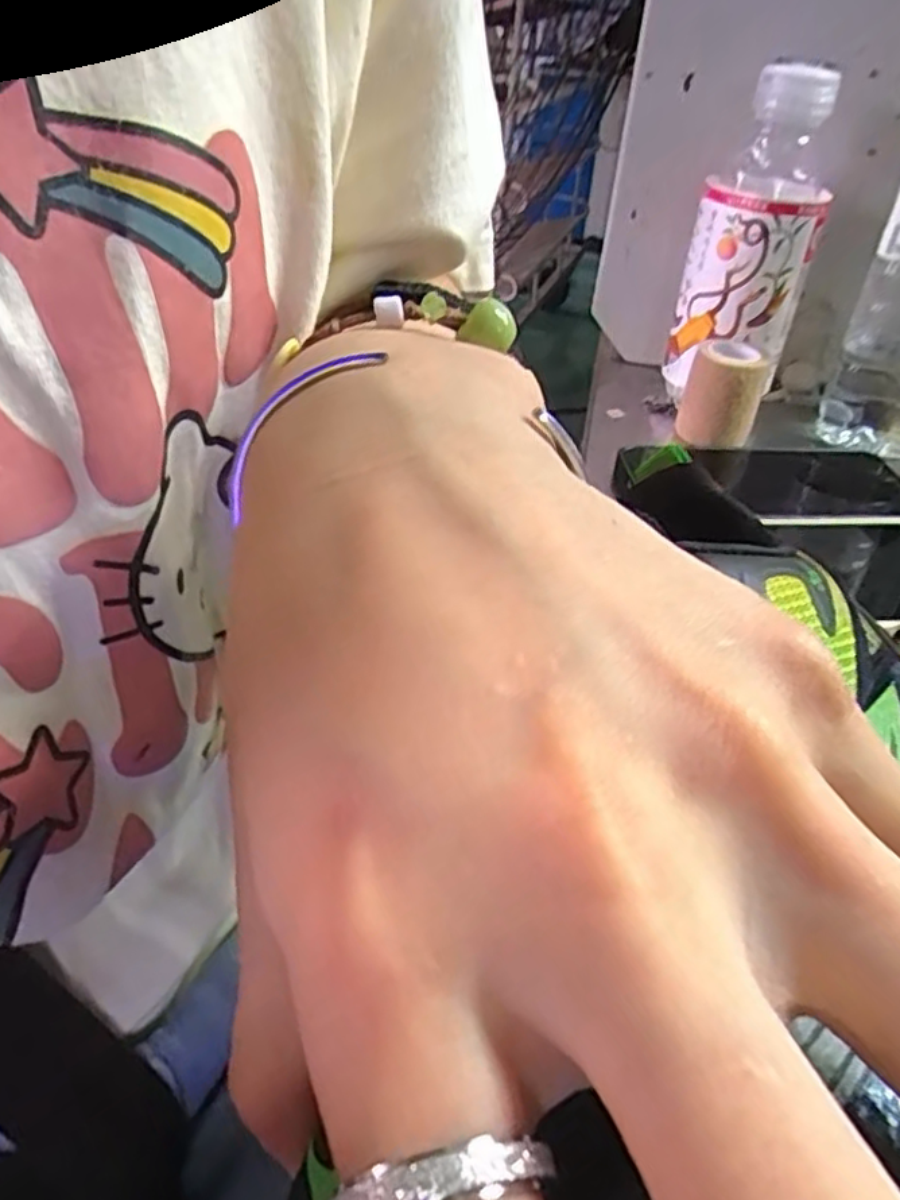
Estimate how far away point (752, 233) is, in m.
0.413
